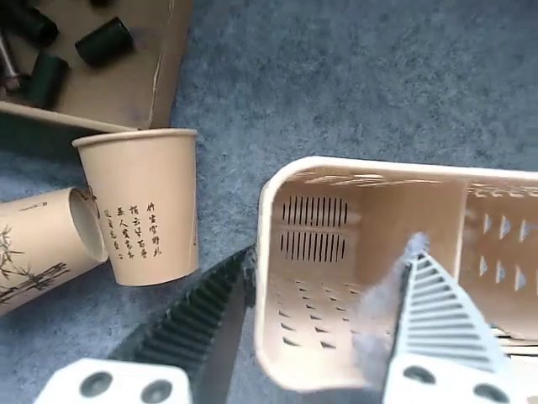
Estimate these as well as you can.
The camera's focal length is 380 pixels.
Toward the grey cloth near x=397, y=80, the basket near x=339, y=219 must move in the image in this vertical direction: up.
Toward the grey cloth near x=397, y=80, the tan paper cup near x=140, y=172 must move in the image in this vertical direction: up.
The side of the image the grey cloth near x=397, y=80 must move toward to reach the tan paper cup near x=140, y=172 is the left.
